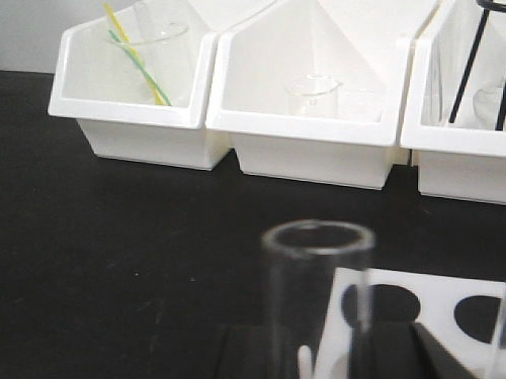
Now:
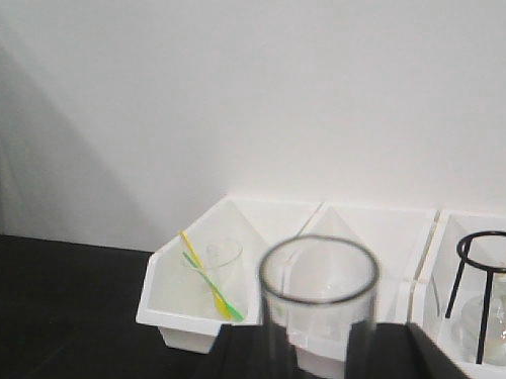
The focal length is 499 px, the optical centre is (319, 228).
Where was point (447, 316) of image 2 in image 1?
[452, 121]
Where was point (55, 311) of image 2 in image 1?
out of view
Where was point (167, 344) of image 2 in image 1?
[95, 151]
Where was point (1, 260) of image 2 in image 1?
out of view
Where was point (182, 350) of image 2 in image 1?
[113, 159]
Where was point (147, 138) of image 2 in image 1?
out of view
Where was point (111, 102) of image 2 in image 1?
out of view
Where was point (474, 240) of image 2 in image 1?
out of view
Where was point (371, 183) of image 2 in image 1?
out of view
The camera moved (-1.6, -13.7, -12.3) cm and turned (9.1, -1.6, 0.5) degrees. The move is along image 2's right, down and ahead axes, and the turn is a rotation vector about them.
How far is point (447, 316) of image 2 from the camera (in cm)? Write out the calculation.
Same point in image 1: (452, 121)
Lens distortion: small
Corrected for the turn = (452, 121) rotated by (-9.1, 1.6, -0.5) degrees = (463, 200)
Parallax in y = 200 - 316 = -116 px
Pixels from centre = 200 - 228 = -28 px
Depth = (focal length * move down - pixels from centre * move ahead) / parallax = (499 * (-13.7) - (-28) * (-12.3)) / (-116) = (-6836.3 - 344.4) / (-116) = -7180.7 / (-116) = 61.9 cm
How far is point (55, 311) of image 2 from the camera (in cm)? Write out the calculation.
Same point in image 1: out of view, so can't triangulate
Estimated depth ≈ 73.2 cm
